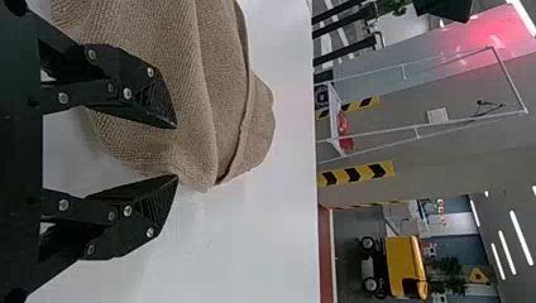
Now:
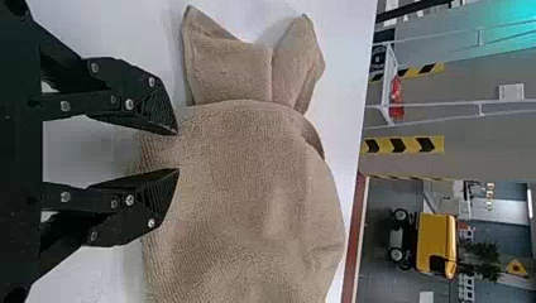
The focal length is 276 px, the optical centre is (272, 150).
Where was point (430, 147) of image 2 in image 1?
[381, 172]
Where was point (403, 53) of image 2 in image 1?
[343, 90]
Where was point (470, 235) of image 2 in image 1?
[433, 252]
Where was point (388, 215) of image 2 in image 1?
[356, 245]
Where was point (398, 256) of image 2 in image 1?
[373, 286]
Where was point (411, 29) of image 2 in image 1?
[346, 69]
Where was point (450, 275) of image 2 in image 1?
[424, 296]
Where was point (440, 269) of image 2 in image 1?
[414, 291]
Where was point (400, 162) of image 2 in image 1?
[357, 190]
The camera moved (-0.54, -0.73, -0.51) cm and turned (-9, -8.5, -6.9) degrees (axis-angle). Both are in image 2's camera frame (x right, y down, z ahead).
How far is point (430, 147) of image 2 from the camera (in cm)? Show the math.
Same point in image 1: (381, 172)
Lens distortion: small
With the camera's turn undone = (381, 172) rotated by (9, 8.5, 6.9) degrees = (430, 145)
Disparity in y = 145 - 147 = -2 px, too small to triangulate
Estimated depth ~ 192.4 cm
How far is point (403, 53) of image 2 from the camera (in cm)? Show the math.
Same point in image 1: (343, 90)
Lens distortion: small
With the camera's turn undone = (343, 90) rotated by (9, 8.5, 6.9) degrees = (404, 51)
Disparity in y = 51 - 53 = -2 px, too small to triangulate
Estimated depth ~ 226.7 cm
